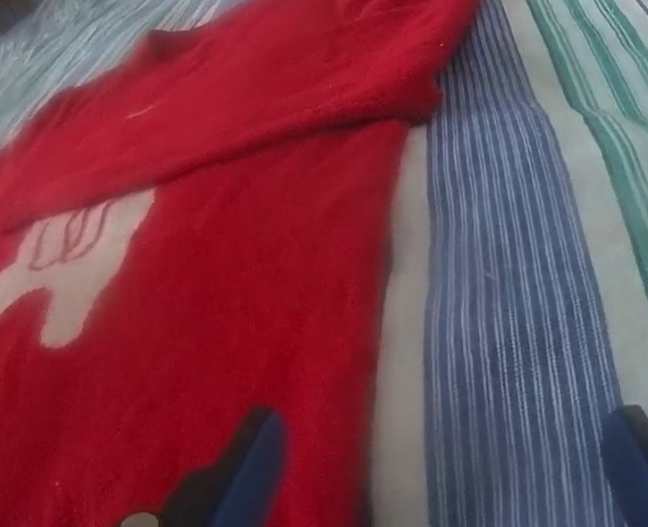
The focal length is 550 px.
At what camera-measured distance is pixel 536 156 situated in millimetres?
192

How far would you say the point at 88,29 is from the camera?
72.9 centimetres

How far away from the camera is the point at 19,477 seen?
17.4 centimetres

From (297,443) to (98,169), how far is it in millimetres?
249

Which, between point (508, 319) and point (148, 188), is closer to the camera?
point (508, 319)

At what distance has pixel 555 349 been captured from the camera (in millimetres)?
139

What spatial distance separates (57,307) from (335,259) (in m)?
0.141

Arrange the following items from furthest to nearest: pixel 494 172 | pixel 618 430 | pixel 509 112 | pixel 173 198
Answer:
1. pixel 173 198
2. pixel 509 112
3. pixel 494 172
4. pixel 618 430

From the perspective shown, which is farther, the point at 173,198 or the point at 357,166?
the point at 173,198

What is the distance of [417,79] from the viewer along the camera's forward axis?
0.245 metres

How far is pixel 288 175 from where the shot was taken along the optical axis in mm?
232

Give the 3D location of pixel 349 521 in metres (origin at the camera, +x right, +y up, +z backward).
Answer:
(0.004, -0.064, -0.127)

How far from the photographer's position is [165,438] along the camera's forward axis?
0.535 feet

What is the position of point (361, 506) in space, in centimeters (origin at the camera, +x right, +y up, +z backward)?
(0.8, -6.3, -13.2)

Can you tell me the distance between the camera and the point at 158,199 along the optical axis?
266 mm

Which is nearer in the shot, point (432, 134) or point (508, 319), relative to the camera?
point (508, 319)

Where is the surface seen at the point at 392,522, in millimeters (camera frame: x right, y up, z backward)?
(15, -66, -128)

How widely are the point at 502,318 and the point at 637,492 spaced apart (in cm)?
7.5

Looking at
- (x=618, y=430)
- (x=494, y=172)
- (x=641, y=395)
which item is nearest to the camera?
(x=618, y=430)

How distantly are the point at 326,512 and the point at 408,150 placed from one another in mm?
150

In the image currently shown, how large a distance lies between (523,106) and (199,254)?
15.2 cm

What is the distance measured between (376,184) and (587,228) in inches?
3.19

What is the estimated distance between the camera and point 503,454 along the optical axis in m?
0.127
